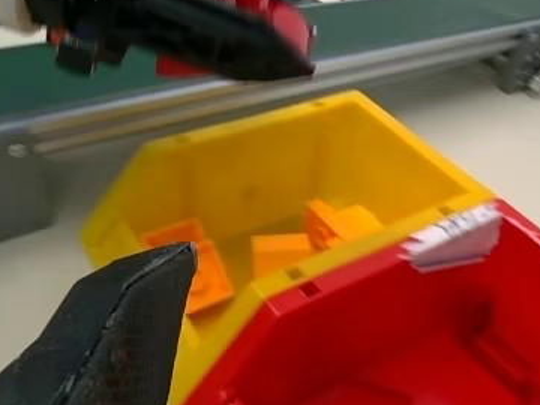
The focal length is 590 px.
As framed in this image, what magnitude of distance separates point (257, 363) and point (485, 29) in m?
0.39

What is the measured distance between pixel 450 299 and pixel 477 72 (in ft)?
1.19

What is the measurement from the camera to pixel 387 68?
43.9 cm

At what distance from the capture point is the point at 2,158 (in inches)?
12.50

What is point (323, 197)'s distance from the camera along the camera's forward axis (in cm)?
37.5

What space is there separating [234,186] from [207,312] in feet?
0.23

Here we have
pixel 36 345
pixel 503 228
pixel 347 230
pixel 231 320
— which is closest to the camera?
pixel 36 345

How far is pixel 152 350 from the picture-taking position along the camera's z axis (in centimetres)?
8.3

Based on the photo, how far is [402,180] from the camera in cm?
32.6

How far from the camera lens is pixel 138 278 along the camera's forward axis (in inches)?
3.24

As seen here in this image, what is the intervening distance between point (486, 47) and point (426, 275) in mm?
314

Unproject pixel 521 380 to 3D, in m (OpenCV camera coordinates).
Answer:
(0.121, 0.086, 0.272)

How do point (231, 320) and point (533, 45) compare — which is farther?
point (533, 45)

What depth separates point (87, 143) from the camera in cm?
34.3

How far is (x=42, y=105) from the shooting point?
331 millimetres

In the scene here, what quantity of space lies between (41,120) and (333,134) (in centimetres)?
16.0

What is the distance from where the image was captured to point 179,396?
237mm

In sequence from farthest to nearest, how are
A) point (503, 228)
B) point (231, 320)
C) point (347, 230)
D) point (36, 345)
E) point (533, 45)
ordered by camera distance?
point (533, 45)
point (347, 230)
point (503, 228)
point (231, 320)
point (36, 345)

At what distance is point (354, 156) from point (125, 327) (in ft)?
0.96

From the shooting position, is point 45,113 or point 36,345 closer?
point 36,345

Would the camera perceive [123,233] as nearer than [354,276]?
No

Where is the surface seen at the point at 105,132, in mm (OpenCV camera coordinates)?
(-91, -39, 345)

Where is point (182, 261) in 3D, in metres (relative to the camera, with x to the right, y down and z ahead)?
(-0.014, 0.010, 0.097)
